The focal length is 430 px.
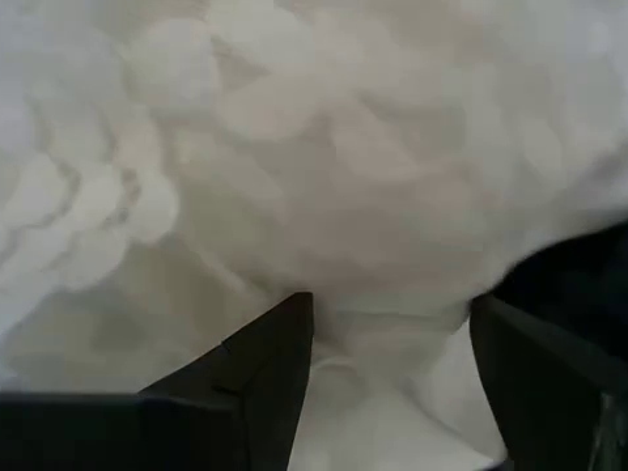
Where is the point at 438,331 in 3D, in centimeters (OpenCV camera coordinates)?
(3.5, 2.7, 11.6)

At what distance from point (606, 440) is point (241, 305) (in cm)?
8.4

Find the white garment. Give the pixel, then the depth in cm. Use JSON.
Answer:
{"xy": [312, 157], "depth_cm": 10.5}

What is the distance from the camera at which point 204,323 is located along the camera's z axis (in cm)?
11.3

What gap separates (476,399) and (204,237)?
8.6 cm

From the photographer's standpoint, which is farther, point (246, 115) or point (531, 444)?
point (246, 115)

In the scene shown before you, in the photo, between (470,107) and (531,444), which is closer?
(531,444)

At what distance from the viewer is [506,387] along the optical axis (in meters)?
0.080

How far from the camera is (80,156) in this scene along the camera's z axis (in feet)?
0.363

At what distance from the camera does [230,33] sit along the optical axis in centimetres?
10.4

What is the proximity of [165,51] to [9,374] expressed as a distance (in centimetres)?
9.3

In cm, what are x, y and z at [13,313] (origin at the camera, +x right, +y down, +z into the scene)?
(-7.8, 2.0, 11.3)

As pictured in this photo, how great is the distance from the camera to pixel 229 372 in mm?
65

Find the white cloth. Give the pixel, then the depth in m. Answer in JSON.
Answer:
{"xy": [376, 381], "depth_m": 0.118}

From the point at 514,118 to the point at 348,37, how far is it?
4.6 cm

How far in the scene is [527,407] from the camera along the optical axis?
7.2cm

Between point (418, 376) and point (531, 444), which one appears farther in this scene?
point (418, 376)

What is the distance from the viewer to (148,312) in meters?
0.112

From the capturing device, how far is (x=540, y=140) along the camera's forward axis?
0.105 m
